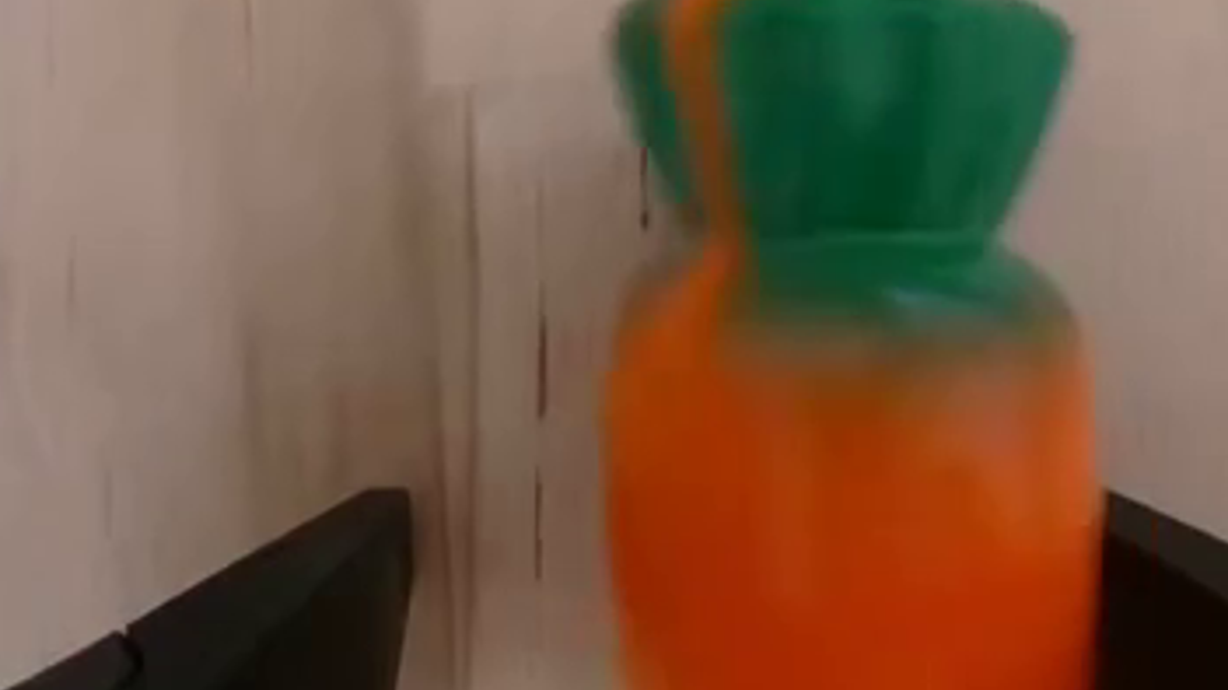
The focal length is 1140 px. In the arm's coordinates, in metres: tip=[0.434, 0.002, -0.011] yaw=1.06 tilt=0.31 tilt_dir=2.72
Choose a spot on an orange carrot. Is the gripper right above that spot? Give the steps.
Orange carrot: at (848, 506)
Where the gripper would land: (747, 532)
Gap right in the image ≈ 0.004 m
Gap up in the image ≈ 0.009 m
Image right, in the arm's axes = (cos(yaw), sin(yaw)) = (cos(1.06), sin(1.06)) = (0.489, 0.872)
Image up, in the arm's axes = (-sin(yaw), cos(yaw)) = (-0.872, 0.489)
Move = gap right × image right + gap up × image up = 0.004 × (0.489, 0.872) + 0.009 × (-0.872, 0.489) = (-0.006, 0.008) m
Goal = tip + move = (0.434, 0.002) + (-0.006, 0.008) = (0.428, 0.010) m
Distance to move = √((-0.006)² + 0.008²) = 0.010 m
Lined up (within 0.02 m)? 0.010 < 0.02, so yes
